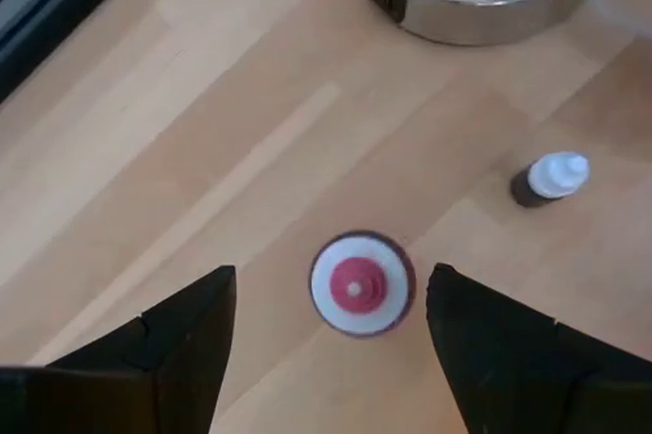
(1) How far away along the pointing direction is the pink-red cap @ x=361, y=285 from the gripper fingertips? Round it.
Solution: Roughly 4in.
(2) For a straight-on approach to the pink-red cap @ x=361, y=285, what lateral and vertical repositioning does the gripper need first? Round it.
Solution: Right by 1in, then down by 2in.
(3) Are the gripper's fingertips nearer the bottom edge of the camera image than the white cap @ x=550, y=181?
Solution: Yes.
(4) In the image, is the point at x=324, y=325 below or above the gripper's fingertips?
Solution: Below.
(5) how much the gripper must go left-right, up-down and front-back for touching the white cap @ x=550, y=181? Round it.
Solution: Right by 4in, then up by 0in, then forward by 3in.
